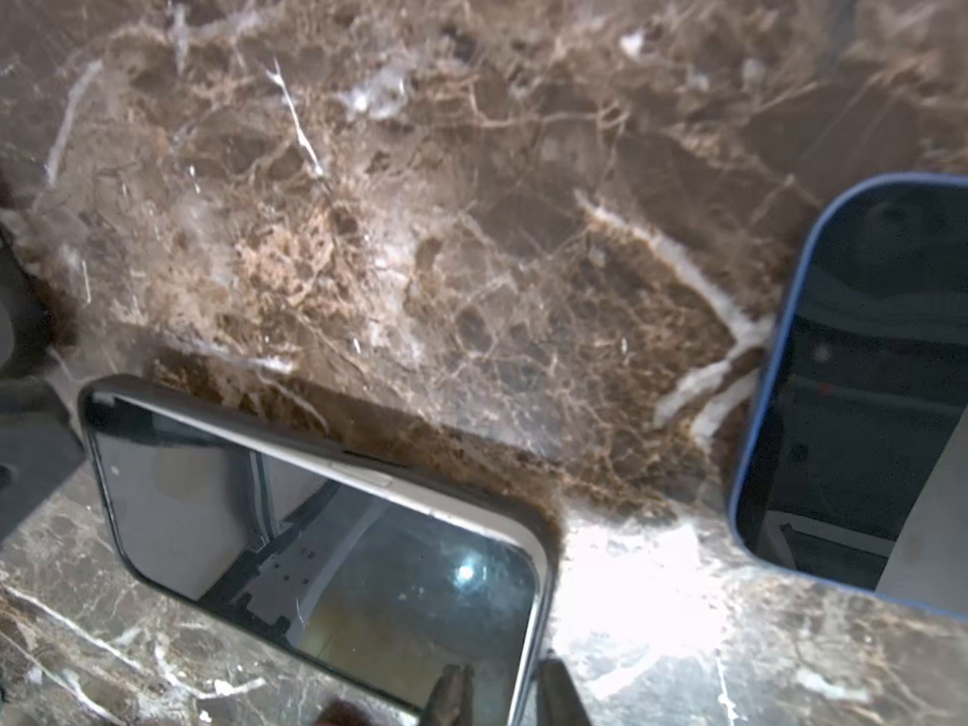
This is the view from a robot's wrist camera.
the phone at <388, 575> L-R distance from jaws:
Left 3.1 centimetres.
the phone at <388, 575> depth from viewpoint:
13.1 centimetres.
